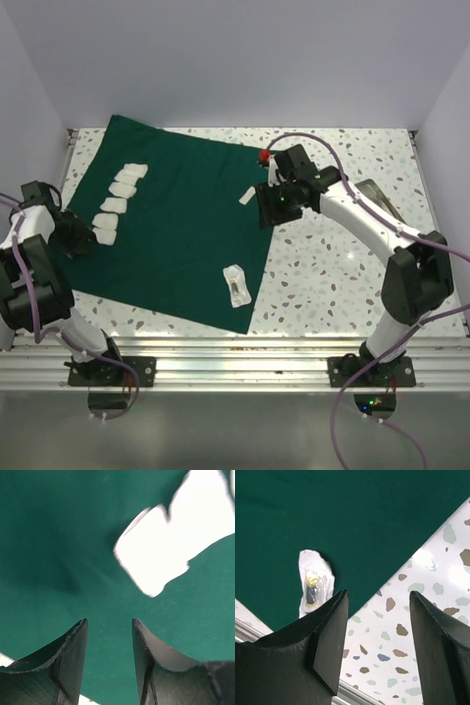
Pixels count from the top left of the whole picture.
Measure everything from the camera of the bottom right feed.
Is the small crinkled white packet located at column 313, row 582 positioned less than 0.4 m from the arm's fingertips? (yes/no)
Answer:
Yes
